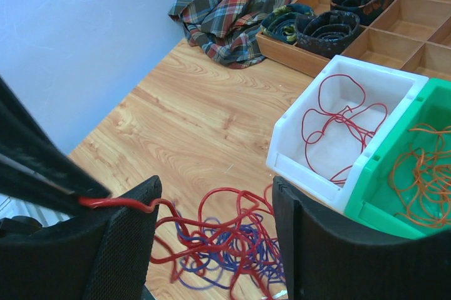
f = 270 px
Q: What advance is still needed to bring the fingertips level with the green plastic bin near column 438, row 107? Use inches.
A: 6 in
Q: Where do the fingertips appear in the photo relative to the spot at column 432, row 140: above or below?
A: below
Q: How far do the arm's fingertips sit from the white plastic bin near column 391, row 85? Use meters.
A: 0.30 m
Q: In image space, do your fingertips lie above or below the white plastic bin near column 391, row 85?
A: below
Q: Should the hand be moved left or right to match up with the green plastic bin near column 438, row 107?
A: right
